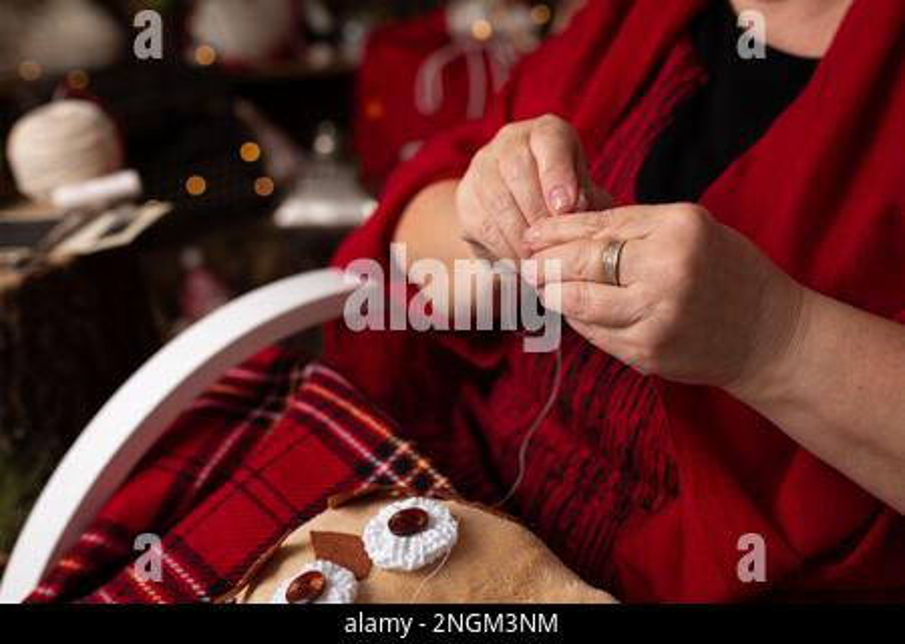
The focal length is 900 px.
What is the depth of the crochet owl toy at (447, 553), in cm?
56.3
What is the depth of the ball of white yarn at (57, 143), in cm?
137.4
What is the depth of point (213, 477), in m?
0.709
